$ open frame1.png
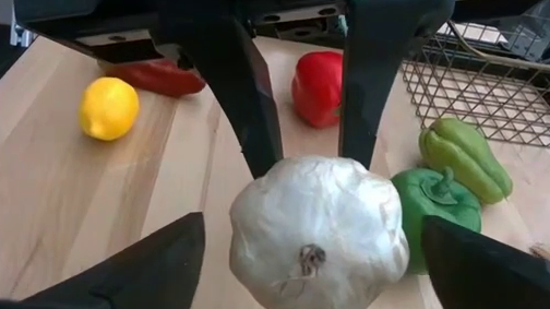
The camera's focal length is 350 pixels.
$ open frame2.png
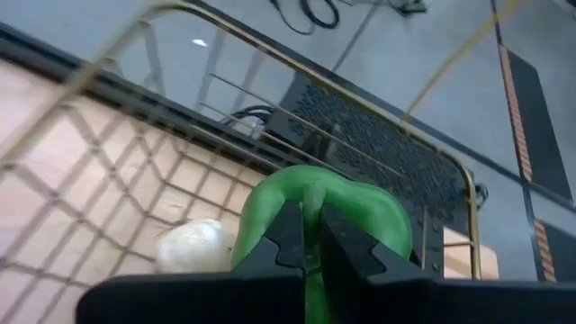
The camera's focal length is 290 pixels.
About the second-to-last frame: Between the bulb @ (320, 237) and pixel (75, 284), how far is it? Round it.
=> About 2 in
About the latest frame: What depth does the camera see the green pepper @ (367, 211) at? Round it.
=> About 4 in
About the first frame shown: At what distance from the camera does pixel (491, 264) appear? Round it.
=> About 3 in
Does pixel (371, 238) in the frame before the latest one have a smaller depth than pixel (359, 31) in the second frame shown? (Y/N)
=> Y
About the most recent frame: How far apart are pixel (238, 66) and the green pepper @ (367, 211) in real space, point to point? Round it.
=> About 56 in
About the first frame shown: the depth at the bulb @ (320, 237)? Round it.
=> About 3 in
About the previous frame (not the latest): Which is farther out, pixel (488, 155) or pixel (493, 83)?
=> Pixel (493, 83)
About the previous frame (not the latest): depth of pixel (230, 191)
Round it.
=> About 13 in
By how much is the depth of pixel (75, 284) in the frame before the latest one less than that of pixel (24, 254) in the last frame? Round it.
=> 5 in
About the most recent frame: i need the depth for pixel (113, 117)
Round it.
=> About 9 in
